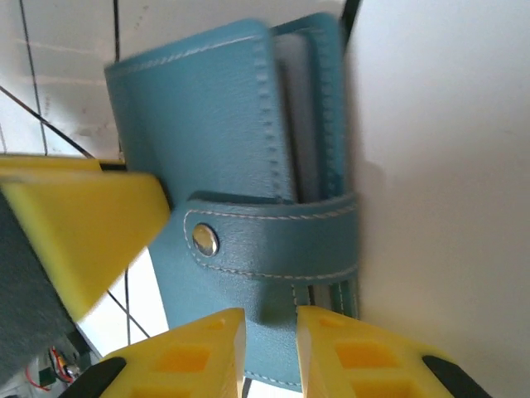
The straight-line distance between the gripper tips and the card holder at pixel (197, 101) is 6.4 centimeters.
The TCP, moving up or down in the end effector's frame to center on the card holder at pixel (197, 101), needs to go 5.8 centimeters up.
